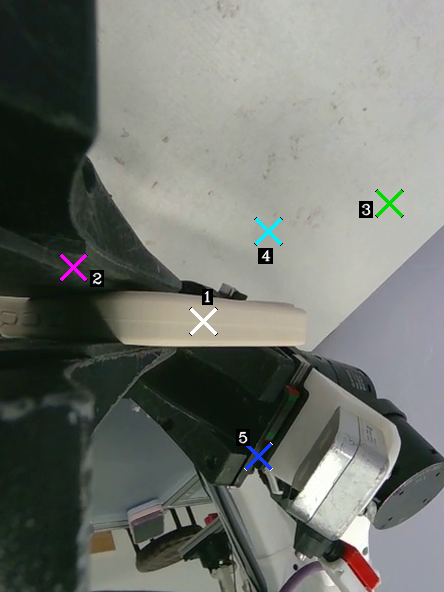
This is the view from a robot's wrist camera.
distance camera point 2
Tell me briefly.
It's roughly 78 mm from the lens.
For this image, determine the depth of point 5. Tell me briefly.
216 mm, roughly.
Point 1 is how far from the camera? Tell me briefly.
Around 105 mm.
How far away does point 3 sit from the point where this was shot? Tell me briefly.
Its depth is about 600 mm.
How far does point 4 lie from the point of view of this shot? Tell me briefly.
Maybe 530 mm.
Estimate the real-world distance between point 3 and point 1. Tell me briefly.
Roughly 561 mm in a straight line.
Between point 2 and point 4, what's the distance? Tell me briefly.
It comes to 465 mm.
